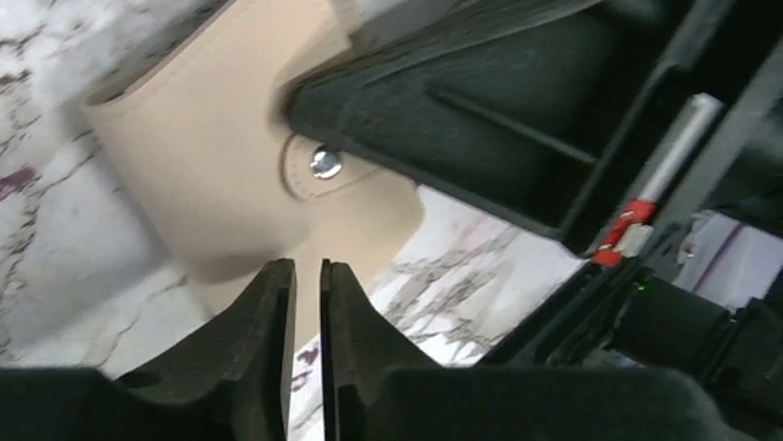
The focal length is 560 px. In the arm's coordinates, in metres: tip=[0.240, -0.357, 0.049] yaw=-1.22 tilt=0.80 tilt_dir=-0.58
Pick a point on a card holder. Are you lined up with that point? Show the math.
Card holder: pixel (209, 128)
Spot straight below the gripper: (266, 245)
Gap right in the picture ≈ -0.015 m
Gap up in the picture ≈ 0.040 m
Picture right, in the arm's axes = (cos(yaw), sin(yaw)) = (cos(-1.22), sin(-1.22)) = (0.344, -0.939)
Picture up, in the arm's axes = (-sin(yaw), cos(yaw)) = (0.939, 0.344)
Move = gap right × picture right + gap up × picture up = -0.015 × (0.344, -0.939) + 0.040 × (0.939, 0.344) = (0.032, 0.028) m
Target = tip + move = (0.240, -0.357) + (0.032, 0.028) = (0.272, -0.329) m
Length of the move = √(0.032² + 0.028²) = 0.043 m
Lined up (within 0.02 m)? 0.043 ≥ 0.02, so no
